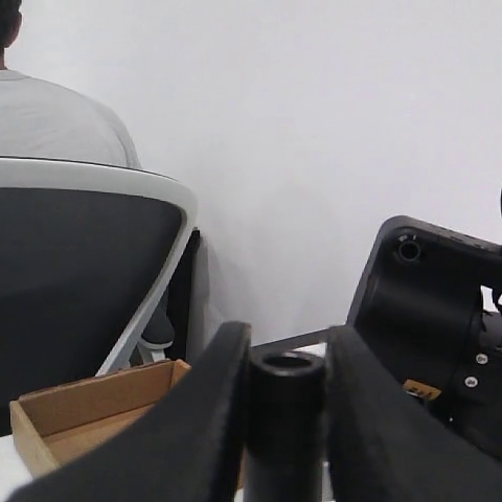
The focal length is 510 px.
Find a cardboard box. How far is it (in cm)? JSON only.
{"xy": [62, 423], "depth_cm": 46.5}
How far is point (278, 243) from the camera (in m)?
1.17
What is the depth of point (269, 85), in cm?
111.7
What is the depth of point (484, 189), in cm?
79.0
